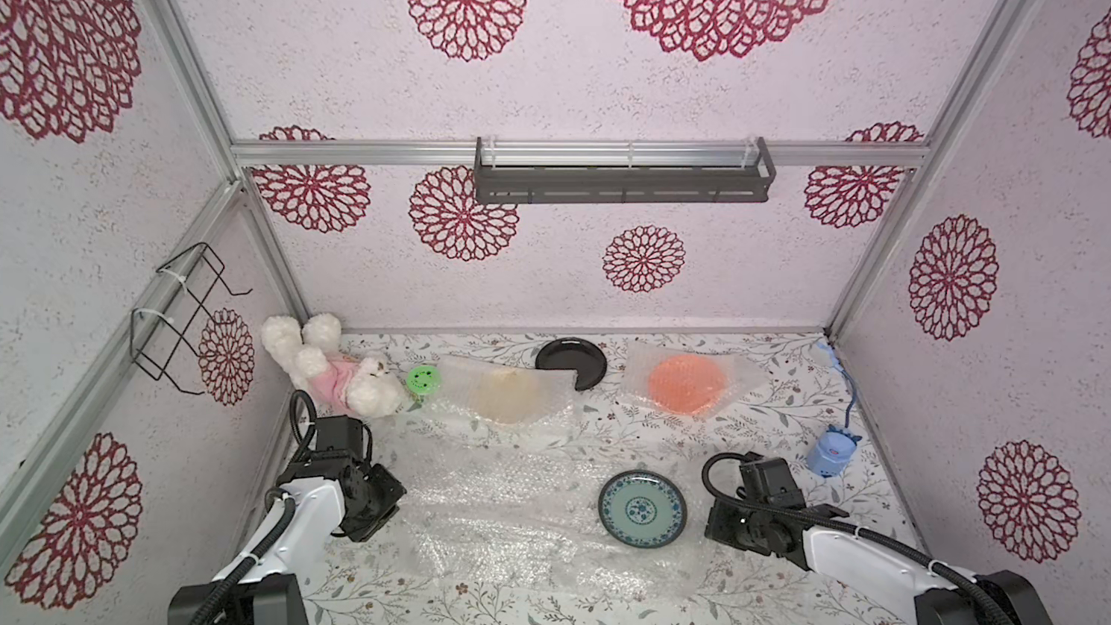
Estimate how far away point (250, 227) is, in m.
1.03
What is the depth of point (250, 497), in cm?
103.2
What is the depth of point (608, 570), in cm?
87.0
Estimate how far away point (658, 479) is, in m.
0.98
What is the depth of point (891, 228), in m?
1.05
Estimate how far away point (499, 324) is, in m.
1.27
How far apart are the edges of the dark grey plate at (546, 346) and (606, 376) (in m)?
0.14
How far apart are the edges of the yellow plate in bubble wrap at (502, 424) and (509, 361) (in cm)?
15.7
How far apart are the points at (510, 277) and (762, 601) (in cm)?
76.2
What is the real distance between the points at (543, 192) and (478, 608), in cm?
67.0
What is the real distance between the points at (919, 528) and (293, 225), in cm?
128.5
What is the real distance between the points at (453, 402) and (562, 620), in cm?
43.7
